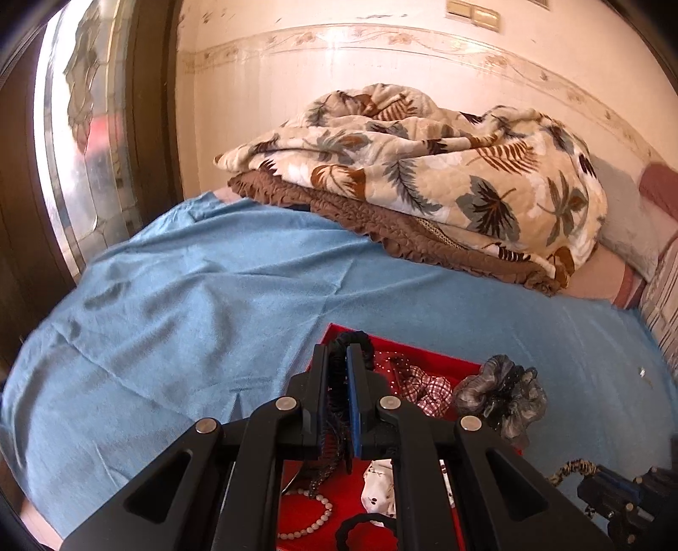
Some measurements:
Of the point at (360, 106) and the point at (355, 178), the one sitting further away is the point at (360, 106).
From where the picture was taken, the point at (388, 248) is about 0.498 m away.
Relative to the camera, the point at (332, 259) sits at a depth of 0.451 m.
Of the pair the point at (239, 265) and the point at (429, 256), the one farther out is the point at (429, 256).
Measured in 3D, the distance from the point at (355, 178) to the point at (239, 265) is 0.259 m.
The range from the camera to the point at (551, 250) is 0.425 m.
